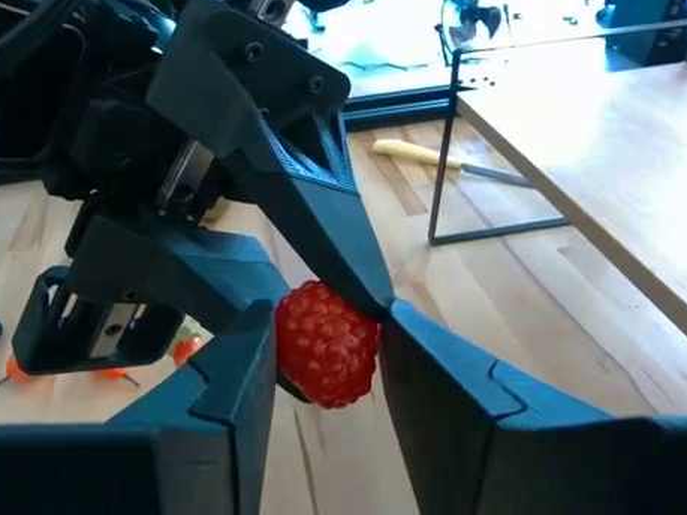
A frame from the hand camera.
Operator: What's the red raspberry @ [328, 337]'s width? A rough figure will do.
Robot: That'd be about 2 centimetres.
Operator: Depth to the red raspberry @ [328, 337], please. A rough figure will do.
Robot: I'd estimate 10 centimetres.
